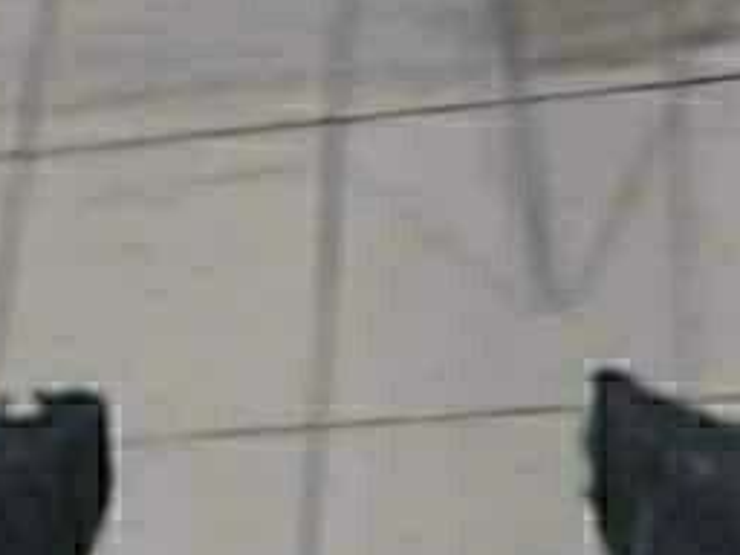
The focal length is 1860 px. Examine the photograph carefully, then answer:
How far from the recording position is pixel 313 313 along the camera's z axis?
1.435 metres

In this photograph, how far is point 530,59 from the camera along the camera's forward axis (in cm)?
149.7

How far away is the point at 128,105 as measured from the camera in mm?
1564

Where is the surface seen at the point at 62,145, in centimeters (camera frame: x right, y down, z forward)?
(-25.6, -11.0, 156.3)

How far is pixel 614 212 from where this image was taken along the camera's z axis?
141.5 centimetres

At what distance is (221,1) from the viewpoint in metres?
1.594

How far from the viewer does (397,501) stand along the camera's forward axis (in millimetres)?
1346

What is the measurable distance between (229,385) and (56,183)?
25.4cm

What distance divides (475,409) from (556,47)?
1.041 feet

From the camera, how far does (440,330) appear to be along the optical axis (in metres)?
1.402

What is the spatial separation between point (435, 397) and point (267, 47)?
35.9 centimetres

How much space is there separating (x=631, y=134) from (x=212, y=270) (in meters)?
0.344

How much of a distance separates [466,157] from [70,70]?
36.4 centimetres

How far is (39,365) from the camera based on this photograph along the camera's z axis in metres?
1.478

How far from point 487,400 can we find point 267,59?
1.218 feet

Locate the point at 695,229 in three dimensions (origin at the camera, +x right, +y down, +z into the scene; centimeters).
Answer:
(24.3, -3.6, 139.3)

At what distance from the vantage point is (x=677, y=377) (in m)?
1.341

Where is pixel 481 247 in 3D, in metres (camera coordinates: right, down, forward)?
(0.085, -0.023, 1.427)
